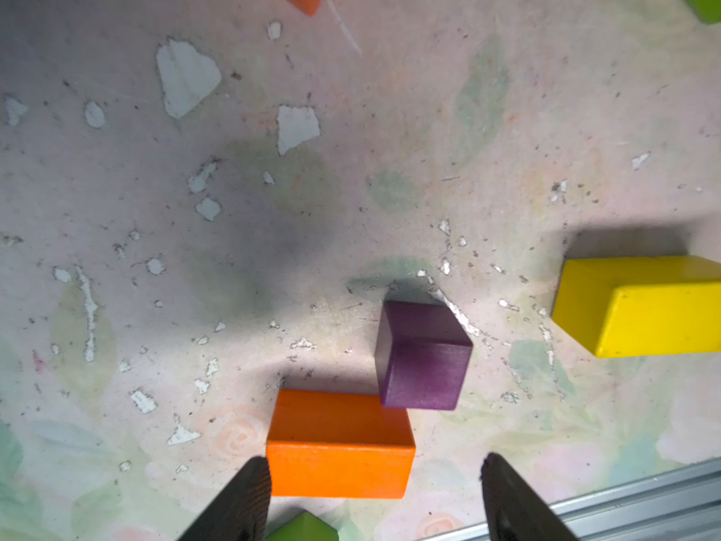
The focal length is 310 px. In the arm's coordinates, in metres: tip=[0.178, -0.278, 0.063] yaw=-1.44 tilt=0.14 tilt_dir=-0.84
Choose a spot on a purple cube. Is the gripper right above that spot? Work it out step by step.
Purple cube: at (422, 350)
Where the gripper would land: (365, 351)
Gap right in the image ~ 0.018 m
Gap up in the image ~ 0.019 m
Image right, in the arm's axes = (cos(yaw), sin(yaw)) = (cos(-1.44), sin(-1.44)) = (0.130, -0.991)
Image up, in the arm's axes = (-sin(yaw), cos(yaw)) = (0.991, 0.130)
Move = gap right * image right + gap up * image up = 0.018 * (0.130, -0.991) + 0.019 * (0.991, 0.130) = (0.021, -0.015) m
Target = tip + move = (0.178, -0.278) + (0.021, -0.015) = (0.199, -0.293) m
Length of the move = sqrt(0.021**2 + (-0.015)**2) = 0.026 m
Lined up (within 0.02 m)? 0.026 >= 0.02, so no
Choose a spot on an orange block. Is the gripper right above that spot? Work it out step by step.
Orange block: at (339, 441)
Where the gripper would land: (365, 351)
Gap right in the image ~ -0.013 m
Gap up in the image ~ -0.021 m
Image right, in the arm's axes = (cos(yaw), sin(yaw)) = (cos(-1.44), sin(-1.44)) = (0.130, -0.991)
Image up, in the arm's axes = (-sin(yaw), cos(yaw)) = (0.991, 0.130)
Move = gap right * image right + gap up * image up = -0.013 * (0.130, -0.991) + (-0.021) * (0.991, 0.130) = (-0.023, 0.010) m
Target = tip + move = (0.178, -0.278) + (-0.023, 0.010) = (0.155, -0.268) m
Length of the move = sqrt((-0.023)**2 + 0.010**2) = 0.025 m
Lined up (within 0.02 m)? 0.025 >= 0.02, so no
